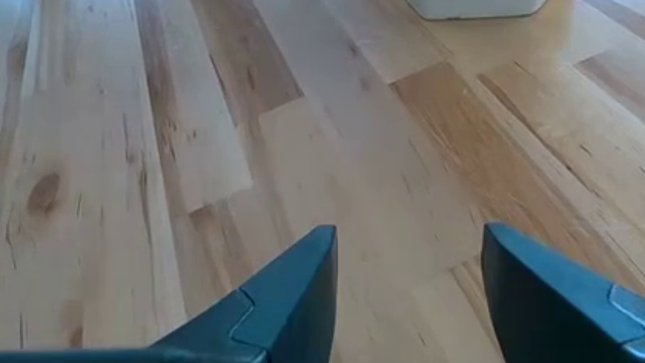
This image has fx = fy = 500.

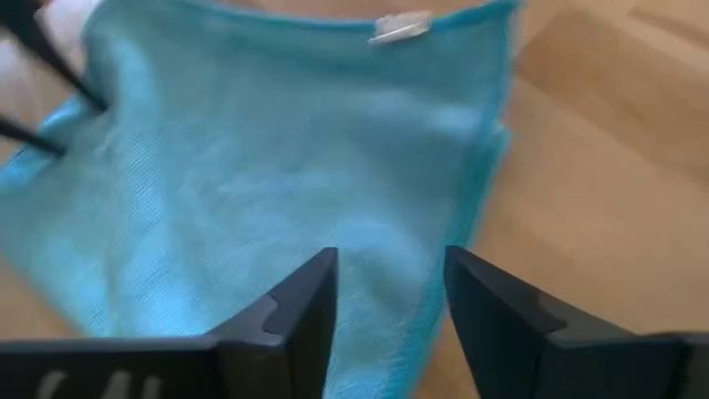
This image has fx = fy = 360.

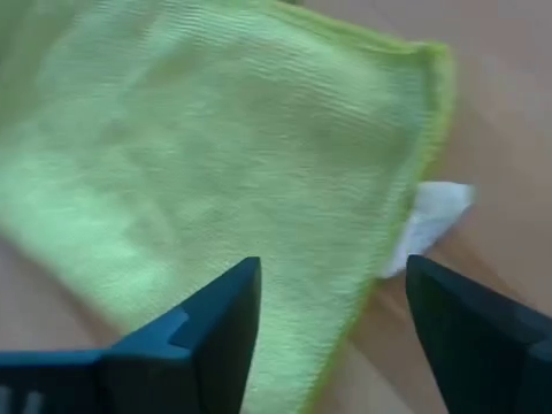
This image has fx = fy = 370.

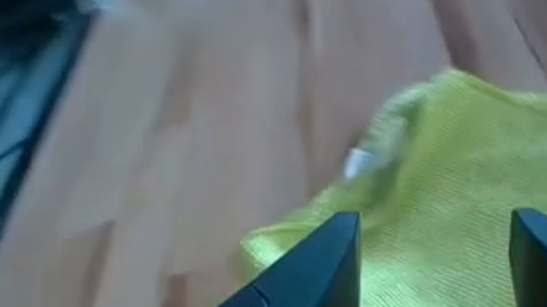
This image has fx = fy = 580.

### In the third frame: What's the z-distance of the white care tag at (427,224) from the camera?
Around 126 mm.

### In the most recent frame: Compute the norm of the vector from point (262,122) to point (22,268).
Around 167 mm.

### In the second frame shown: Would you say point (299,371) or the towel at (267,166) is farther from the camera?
The towel at (267,166).

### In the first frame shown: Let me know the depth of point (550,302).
Around 73 mm.

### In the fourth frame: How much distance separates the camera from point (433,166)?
Around 263 mm.

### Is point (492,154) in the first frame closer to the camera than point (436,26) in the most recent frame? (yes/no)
Yes.

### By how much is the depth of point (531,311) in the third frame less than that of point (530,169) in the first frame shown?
147 mm.

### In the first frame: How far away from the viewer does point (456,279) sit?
Around 191 mm.

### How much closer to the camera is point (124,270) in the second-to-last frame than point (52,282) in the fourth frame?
188 mm.

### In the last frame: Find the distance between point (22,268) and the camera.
Around 385 mm.

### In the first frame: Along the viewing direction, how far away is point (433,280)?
Around 193 mm.

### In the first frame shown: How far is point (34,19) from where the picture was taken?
Around 440 mm.

